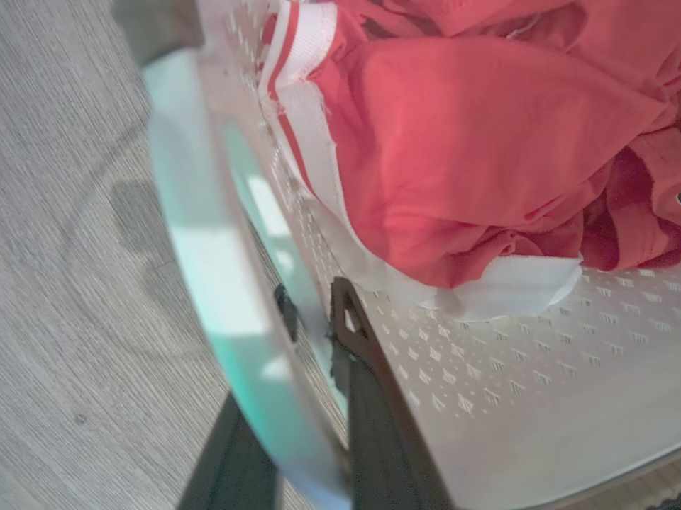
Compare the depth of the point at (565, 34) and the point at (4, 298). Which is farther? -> the point at (4, 298)
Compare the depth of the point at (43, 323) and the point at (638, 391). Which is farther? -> the point at (43, 323)
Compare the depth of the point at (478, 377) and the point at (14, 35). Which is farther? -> the point at (14, 35)
